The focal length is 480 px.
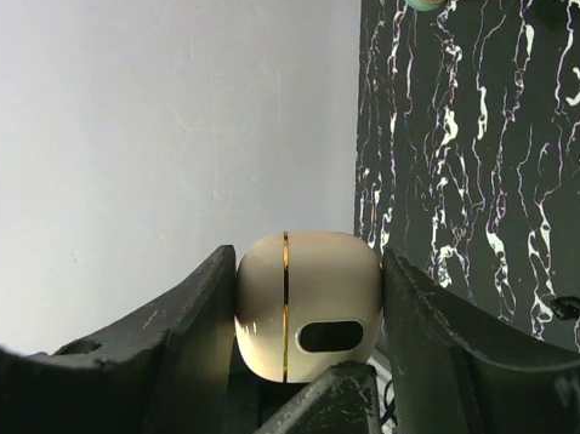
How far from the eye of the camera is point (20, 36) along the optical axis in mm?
624

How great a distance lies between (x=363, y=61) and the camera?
70.6 cm

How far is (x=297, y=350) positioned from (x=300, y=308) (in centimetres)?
1.4

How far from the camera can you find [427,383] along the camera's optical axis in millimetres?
85

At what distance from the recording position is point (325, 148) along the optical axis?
0.77m

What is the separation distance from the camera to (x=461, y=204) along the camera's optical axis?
1.622ft

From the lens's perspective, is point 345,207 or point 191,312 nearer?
point 191,312

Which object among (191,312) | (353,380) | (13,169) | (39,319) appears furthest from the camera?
(39,319)

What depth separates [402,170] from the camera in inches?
23.88

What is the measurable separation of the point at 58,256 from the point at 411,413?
682 millimetres

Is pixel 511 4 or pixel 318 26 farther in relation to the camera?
pixel 318 26

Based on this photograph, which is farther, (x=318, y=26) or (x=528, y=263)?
(x=318, y=26)

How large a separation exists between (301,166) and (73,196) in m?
0.34

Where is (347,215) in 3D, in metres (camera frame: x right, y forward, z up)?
(0.095, 0.775, 0.003)

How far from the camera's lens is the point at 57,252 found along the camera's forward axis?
0.68 meters

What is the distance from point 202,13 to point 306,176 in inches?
11.36

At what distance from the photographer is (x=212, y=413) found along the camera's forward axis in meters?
0.10

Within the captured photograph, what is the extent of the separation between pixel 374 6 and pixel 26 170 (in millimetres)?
534

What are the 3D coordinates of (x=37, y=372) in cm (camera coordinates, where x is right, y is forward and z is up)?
(-2.3, 4.4, -1.4)

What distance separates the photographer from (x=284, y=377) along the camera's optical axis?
0.476 ft

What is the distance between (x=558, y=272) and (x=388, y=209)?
0.936 ft

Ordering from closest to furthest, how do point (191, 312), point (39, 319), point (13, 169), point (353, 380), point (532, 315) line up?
point (191, 312) < point (353, 380) < point (532, 315) < point (13, 169) < point (39, 319)

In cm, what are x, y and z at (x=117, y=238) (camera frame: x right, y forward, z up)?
(-24.9, 70.2, -3.0)
